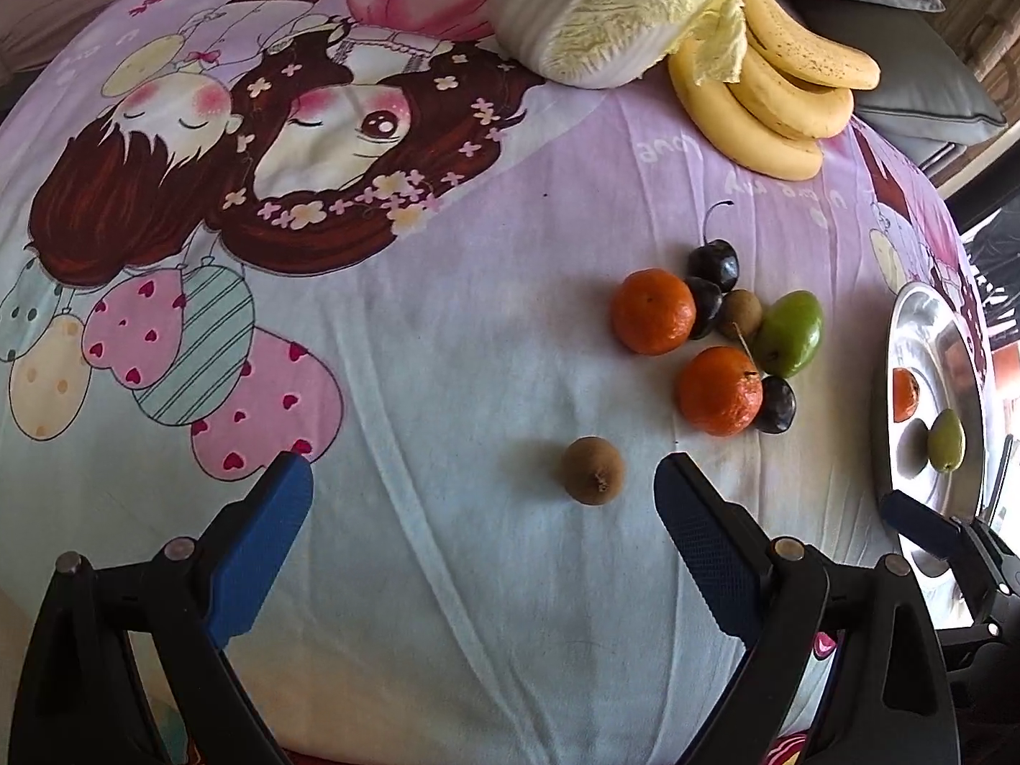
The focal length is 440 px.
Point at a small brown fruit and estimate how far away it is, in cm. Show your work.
Location: (593, 468)
Opposite edges: (569, 494), (616, 447)
Size in pixels = √((616 - 569)² + (494 - 447)²) = 66 px
Actual size ≈ 2.5 cm
Depth = focal length × actual size / size in pixels = 440 × 2.5 / 66 = 16.7 cm
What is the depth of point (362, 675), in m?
0.131
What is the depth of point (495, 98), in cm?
22.9
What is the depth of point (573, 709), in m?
0.135
